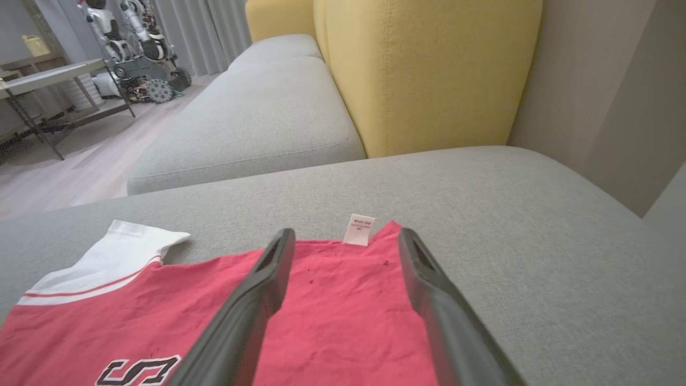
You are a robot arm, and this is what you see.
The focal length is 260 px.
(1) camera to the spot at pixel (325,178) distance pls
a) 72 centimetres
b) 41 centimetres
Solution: b)
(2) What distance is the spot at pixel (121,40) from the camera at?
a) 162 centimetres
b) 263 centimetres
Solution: b)
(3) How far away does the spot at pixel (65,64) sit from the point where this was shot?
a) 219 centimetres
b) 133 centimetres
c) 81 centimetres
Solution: a)
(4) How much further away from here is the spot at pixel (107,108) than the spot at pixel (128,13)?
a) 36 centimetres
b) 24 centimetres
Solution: a)
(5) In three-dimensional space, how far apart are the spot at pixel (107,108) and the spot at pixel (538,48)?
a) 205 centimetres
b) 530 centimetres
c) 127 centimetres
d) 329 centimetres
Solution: d)
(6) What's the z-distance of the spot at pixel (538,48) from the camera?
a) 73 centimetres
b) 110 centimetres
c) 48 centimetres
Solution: c)
